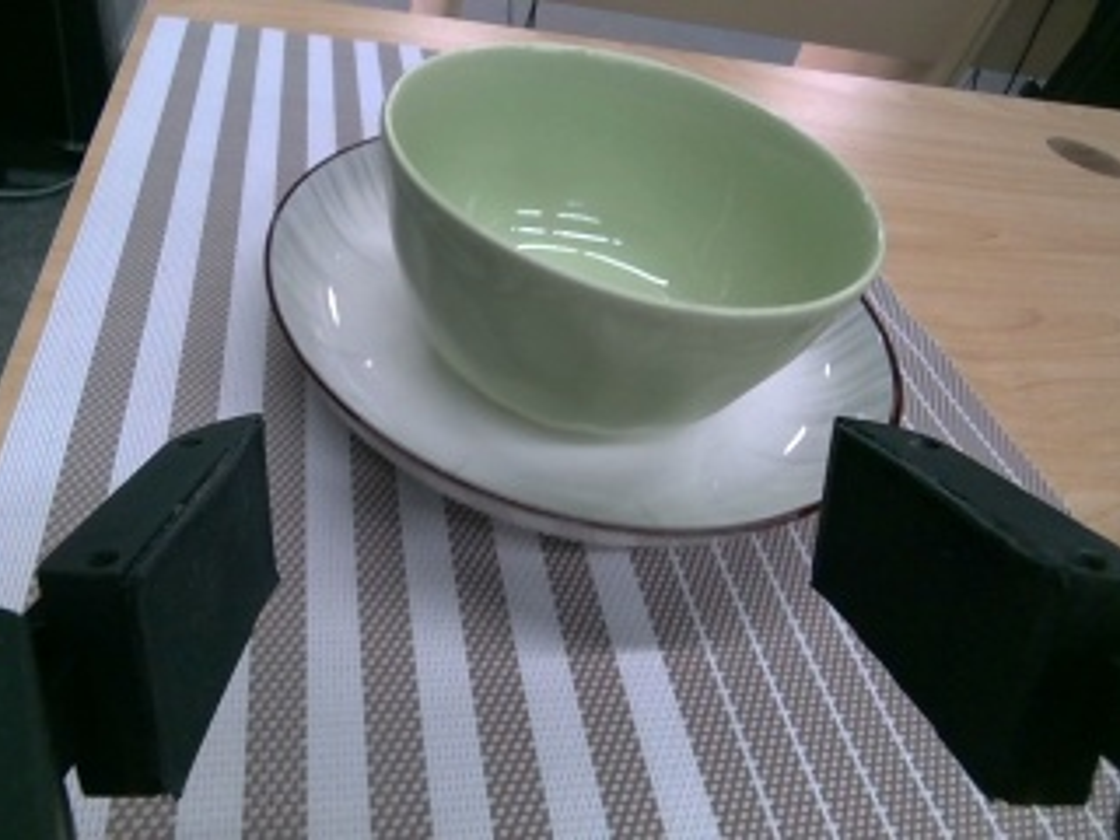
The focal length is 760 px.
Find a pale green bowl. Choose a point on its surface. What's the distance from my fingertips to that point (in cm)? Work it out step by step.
Where the fingertips would meet: pixel (544, 470), depth ≈ 11.4 cm
Pale green bowl: pixel (635, 236), depth ≈ 24.1 cm
Forward = object depth - fingertip depth = 24.1 - 11.4 = 12.7 cm
Right of the fingertips ≈ 4.0 cm
Down from the fingertips ≈ -6.6 cm
Total distance = sqrt(forward^2 + right^2 + down^2) = sqrt(12.7^2 + 4.0^2 + (-6.6)^2) = 14.9 cm
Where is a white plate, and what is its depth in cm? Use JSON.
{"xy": [694, 481], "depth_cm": 20.2}
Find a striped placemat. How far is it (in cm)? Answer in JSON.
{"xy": [509, 684], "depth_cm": 16.1}
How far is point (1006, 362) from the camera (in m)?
0.286
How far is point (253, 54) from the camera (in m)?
0.348
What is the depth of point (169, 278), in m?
0.230
